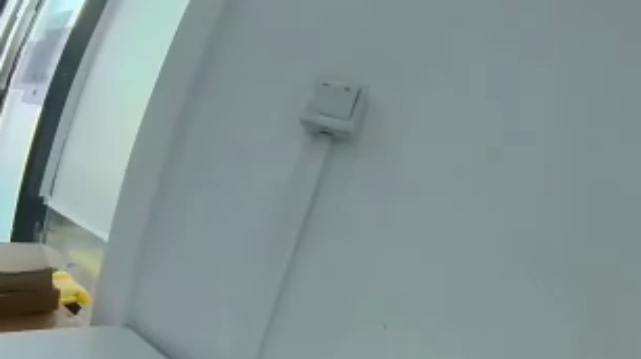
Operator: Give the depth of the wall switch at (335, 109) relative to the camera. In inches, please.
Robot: Roughly 17.9 in from the viewpoint.
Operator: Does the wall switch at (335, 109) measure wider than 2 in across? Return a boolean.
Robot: True
